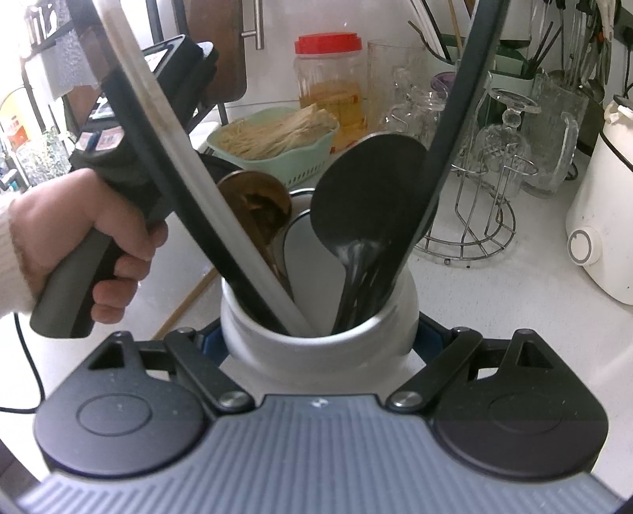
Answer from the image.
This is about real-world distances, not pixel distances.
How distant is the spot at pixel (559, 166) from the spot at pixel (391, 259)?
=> 0.320 meters
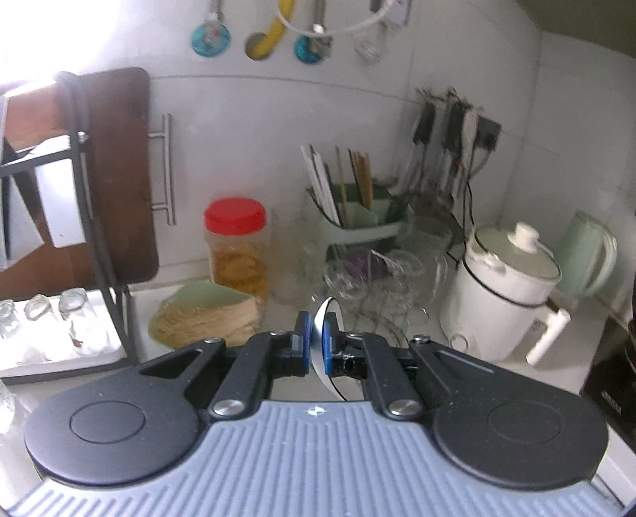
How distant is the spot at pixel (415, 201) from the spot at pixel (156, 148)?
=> 0.484 meters
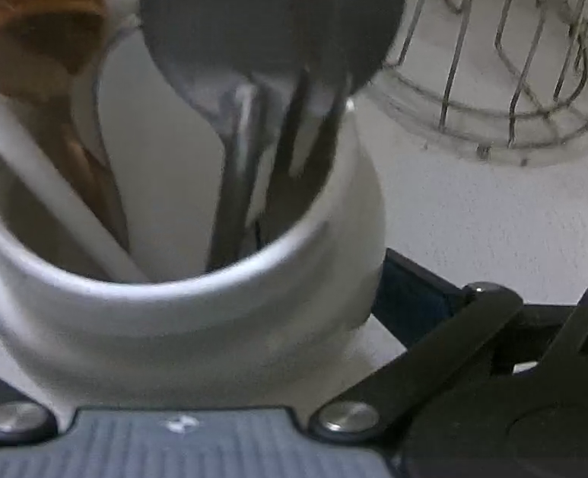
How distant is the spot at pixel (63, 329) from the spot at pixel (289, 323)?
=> 0.036 meters
